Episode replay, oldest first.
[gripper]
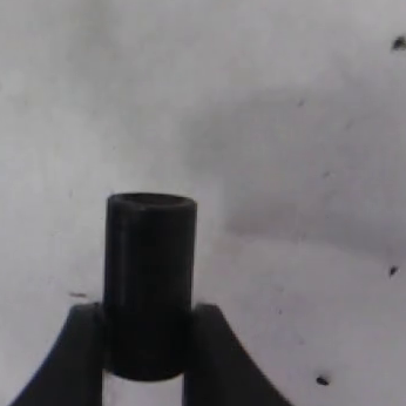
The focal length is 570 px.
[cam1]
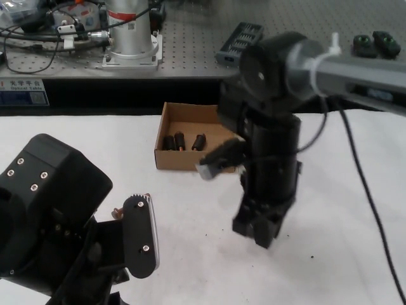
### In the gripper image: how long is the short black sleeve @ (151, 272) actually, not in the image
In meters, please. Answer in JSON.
{"estimate_m": 0.036}

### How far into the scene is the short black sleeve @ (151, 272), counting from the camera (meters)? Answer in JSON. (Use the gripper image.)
{"estimate_m": 0.108}

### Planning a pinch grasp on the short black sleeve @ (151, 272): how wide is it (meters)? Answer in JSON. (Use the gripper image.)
{"estimate_m": 0.017}

